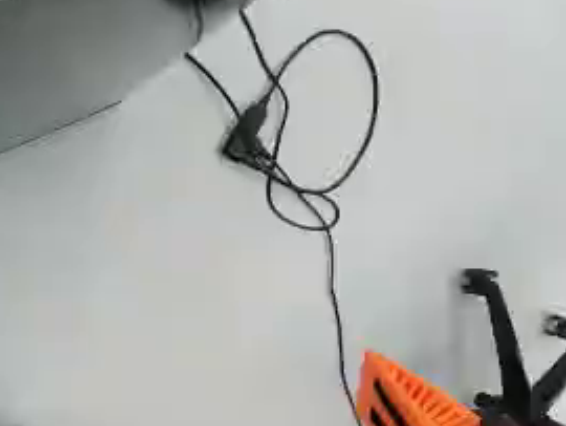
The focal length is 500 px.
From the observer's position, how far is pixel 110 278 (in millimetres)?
897

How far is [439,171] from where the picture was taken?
1.300 meters

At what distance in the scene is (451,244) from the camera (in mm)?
1338

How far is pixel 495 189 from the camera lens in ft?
4.583

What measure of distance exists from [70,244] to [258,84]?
491mm

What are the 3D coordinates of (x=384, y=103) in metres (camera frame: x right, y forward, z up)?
(0.209, 1.208, 0.234)

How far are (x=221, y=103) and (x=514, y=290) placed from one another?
0.933 m

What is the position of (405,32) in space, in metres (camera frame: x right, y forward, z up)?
(0.252, 1.226, 0.388)

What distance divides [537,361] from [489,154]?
1.943 ft

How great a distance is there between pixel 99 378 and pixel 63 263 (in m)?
0.237

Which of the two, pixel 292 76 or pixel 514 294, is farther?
pixel 514 294

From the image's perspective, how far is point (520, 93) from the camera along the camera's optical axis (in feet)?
4.640

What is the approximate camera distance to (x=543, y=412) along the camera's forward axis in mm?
1260

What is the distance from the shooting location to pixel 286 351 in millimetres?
1114

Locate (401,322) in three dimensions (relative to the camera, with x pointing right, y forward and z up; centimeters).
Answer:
(26.9, 127.5, -26.2)

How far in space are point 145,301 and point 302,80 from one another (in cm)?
55.4

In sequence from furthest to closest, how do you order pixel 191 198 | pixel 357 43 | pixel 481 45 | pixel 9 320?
pixel 481 45
pixel 357 43
pixel 191 198
pixel 9 320

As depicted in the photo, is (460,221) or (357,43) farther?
(460,221)

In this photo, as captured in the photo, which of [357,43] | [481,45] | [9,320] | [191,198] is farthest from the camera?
[481,45]

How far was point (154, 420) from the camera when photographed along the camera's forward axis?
95.4 centimetres

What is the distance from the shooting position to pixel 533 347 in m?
1.513

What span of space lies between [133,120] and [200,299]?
0.374 meters

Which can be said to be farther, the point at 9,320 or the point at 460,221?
the point at 460,221
